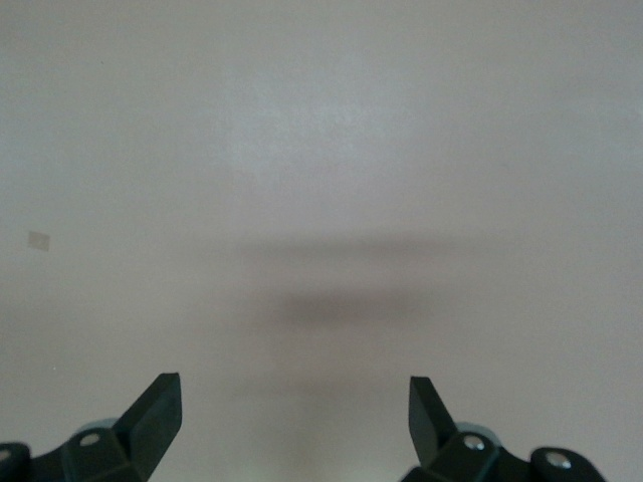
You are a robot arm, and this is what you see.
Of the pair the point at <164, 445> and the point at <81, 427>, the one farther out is the point at <81, 427>.
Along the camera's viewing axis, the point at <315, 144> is 521 mm out.
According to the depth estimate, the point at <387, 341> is 567 mm from the camera.
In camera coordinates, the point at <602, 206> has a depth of 534 mm.
